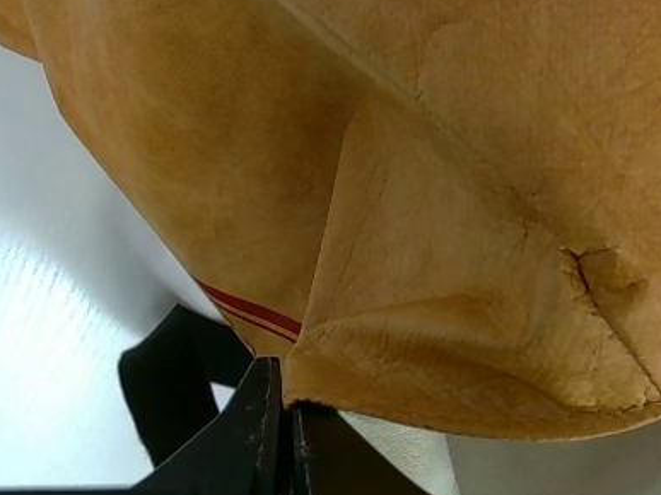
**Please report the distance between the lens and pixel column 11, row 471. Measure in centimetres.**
Roughly 31.8 cm from the viewpoint.

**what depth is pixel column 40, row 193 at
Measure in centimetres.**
Maybe 28.6 cm.

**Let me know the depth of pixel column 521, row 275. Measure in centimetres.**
About 10.9 cm from the camera.

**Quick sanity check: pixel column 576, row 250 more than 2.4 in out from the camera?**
yes

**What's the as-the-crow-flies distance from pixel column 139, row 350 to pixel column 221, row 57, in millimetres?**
approx 198 mm

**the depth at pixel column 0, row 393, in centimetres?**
It's about 30.3 cm away.

